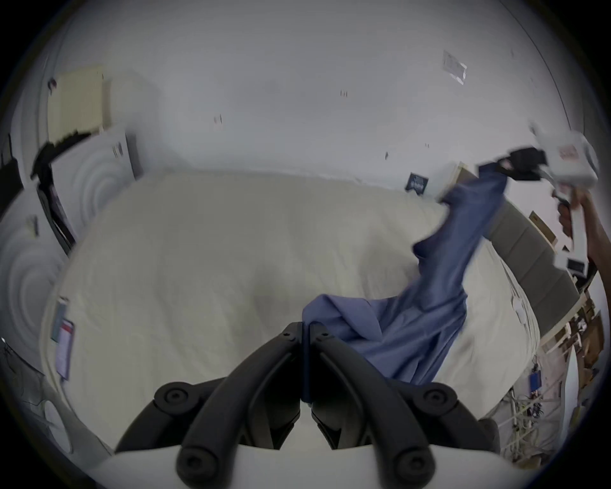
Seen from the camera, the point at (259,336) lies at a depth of 317 mm.
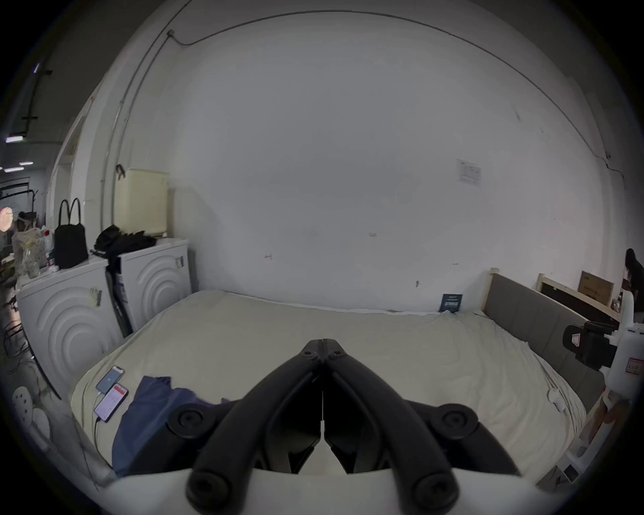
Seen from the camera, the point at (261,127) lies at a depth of 1044 mm.
